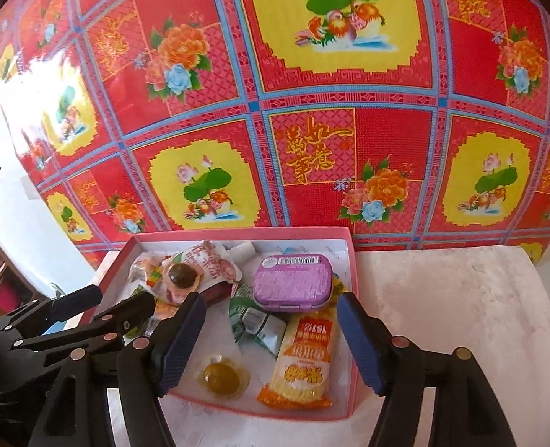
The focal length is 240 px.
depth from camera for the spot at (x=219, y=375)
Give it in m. Around 0.144 m
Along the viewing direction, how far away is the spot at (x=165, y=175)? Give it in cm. Around 21.6 cm
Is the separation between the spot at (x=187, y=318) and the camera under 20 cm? Yep
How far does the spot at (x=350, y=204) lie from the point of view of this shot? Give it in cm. Around 20.7 cm
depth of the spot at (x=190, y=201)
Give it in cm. Around 23.4 cm
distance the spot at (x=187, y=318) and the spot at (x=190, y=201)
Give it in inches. Around 6.6 in
